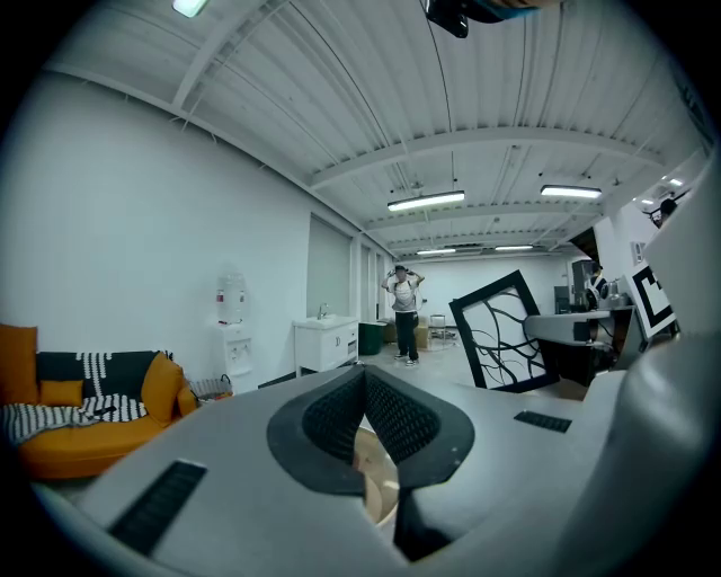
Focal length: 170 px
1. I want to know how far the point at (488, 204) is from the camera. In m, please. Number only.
2.80
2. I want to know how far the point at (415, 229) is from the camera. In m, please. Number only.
4.30
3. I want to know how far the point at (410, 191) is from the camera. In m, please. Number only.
2.64
